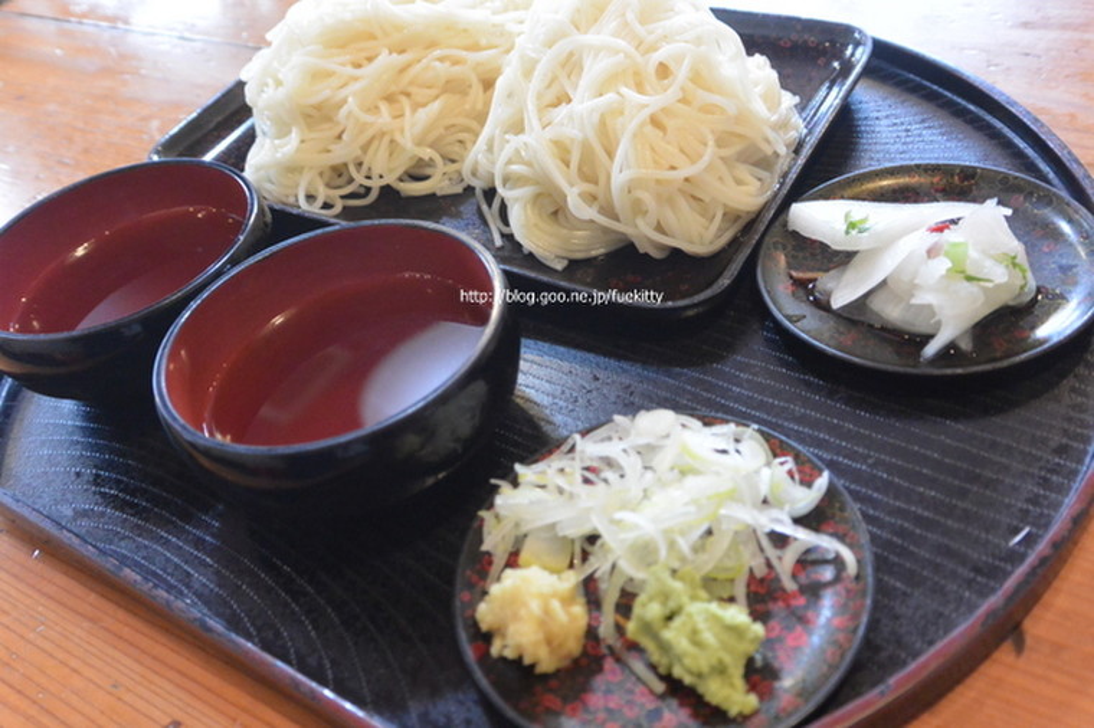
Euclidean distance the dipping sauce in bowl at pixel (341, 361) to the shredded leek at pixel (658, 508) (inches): 4
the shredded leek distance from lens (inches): 12
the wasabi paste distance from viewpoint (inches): 11
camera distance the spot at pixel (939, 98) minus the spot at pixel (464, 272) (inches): 4
